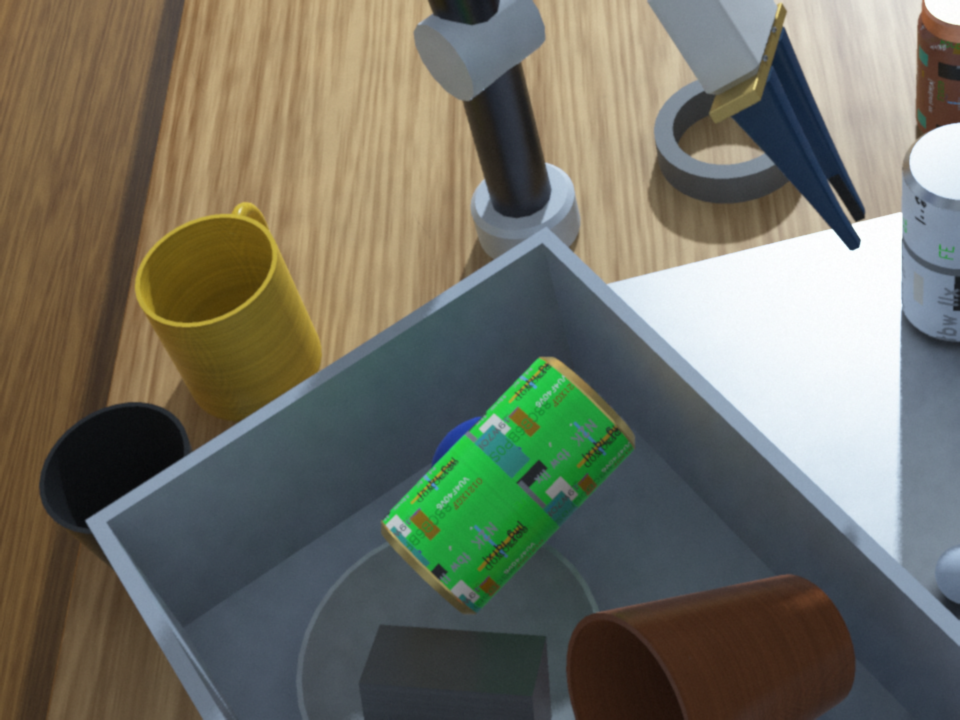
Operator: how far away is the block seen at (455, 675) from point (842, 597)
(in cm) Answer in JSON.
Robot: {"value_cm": 19.8}
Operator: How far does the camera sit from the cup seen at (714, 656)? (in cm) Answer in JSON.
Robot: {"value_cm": 65.0}
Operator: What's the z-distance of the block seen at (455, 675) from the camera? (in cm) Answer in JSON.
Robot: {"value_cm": 75.3}
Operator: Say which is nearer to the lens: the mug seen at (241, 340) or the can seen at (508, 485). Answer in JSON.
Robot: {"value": "can"}
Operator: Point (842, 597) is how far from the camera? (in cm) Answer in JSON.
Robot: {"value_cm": 78.1}
